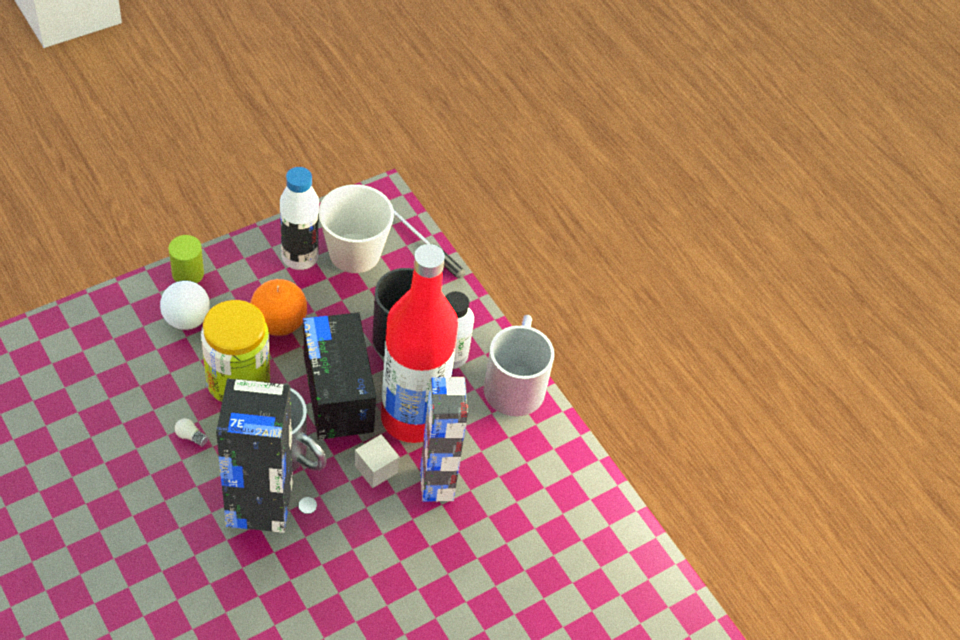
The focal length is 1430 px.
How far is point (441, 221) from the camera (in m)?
2.652
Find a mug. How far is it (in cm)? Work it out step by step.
Position in the image: (519, 360)
Endpoints: (507, 414), (530, 317)
Size in the image = √((530 - 507)² + (414 - 317)²) = 100 px
Actual size ≈ 11.8 cm
Distance = focal length × actual size / size in the image = 1430 × 11.8 / 100 = 168.7 cm
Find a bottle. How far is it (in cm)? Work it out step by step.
Position in the image: (299, 220)
Endpoints: (280, 218), (318, 218)
Size in the image = 318 - 280 = 38 px
Actual size ≈ 4.5 cm
Distance = focal length × actual size / size in the image = 1430 × 4.5 / 38 = 169.3 cm
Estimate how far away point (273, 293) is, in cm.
169.3
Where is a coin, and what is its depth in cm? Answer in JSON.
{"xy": [307, 505], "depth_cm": 160.0}
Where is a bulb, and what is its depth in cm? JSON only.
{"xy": [190, 432], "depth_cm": 162.2}
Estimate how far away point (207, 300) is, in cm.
170.6
